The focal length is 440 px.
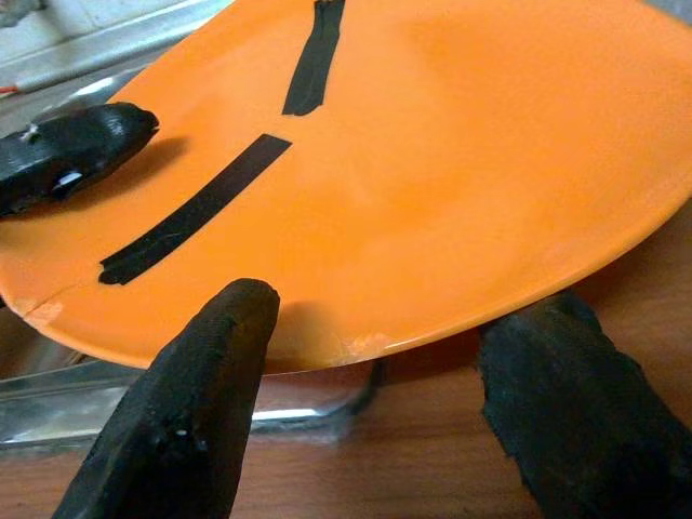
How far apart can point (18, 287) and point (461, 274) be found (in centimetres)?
14.6

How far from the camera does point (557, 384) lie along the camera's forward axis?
0.226ft

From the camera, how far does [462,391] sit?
11.1 centimetres

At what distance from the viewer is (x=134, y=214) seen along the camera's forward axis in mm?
172

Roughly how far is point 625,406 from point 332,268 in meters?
0.075

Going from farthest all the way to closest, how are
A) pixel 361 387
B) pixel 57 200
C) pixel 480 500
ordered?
pixel 57 200 → pixel 361 387 → pixel 480 500

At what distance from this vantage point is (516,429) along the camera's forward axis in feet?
0.264

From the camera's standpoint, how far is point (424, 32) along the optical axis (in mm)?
168

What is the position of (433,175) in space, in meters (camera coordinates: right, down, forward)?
(0.025, -0.023, 0.125)

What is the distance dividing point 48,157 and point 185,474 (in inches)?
5.91

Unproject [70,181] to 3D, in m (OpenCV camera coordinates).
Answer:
(-0.109, -0.030, 0.172)

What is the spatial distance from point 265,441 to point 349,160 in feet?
0.298

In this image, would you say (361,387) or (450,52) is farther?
(450,52)

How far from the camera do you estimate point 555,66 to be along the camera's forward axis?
0.423ft

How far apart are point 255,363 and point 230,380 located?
0.014 metres

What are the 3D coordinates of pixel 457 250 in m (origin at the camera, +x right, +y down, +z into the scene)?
(0.027, -0.001, 0.106)

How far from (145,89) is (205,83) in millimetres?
33

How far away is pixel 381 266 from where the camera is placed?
0.372ft

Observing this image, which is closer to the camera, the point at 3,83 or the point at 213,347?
the point at 213,347

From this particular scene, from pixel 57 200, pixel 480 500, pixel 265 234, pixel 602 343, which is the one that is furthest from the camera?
pixel 57 200

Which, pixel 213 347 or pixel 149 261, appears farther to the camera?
pixel 149 261

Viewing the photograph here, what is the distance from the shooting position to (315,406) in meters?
0.124

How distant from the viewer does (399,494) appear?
0.105 meters
